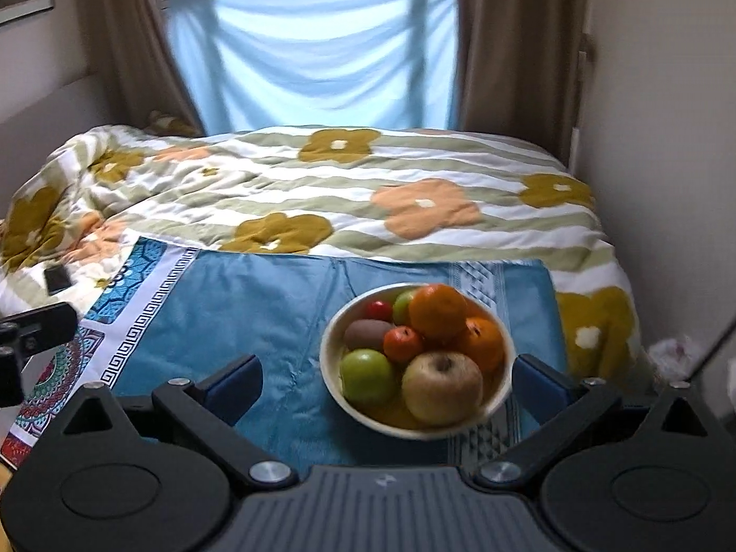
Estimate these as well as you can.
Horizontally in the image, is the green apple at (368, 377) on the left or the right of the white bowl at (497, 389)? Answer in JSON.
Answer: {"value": "left"}
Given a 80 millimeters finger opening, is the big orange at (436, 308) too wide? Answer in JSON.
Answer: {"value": false}
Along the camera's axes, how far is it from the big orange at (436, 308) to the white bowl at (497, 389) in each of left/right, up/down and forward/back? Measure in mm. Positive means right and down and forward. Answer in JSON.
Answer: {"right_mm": 62, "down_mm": 81, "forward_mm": -9}
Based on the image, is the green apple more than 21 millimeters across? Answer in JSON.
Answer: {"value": true}
